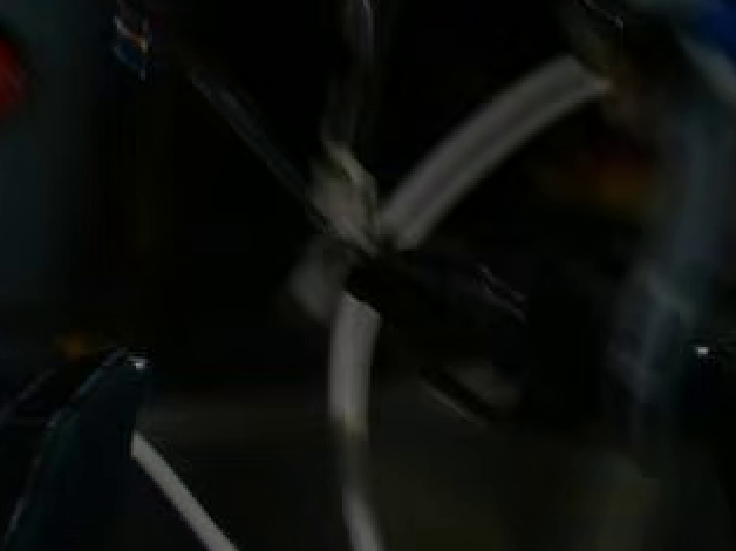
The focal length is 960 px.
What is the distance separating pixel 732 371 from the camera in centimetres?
10.3

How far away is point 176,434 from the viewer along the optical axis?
514mm

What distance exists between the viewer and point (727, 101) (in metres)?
0.242

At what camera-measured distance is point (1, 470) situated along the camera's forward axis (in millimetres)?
80

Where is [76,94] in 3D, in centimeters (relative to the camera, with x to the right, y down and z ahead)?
(-13.2, -8.2, 42.4)

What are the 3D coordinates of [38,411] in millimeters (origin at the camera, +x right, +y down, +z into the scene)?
(-30, 12, 88)

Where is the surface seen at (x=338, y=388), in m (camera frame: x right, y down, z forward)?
(-0.013, 0.050, 0.436)

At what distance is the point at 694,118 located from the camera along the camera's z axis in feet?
0.811

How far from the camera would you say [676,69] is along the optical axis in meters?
0.250

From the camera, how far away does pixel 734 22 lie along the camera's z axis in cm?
23.8

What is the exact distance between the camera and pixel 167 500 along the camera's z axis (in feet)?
1.650

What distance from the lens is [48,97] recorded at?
0.410 metres
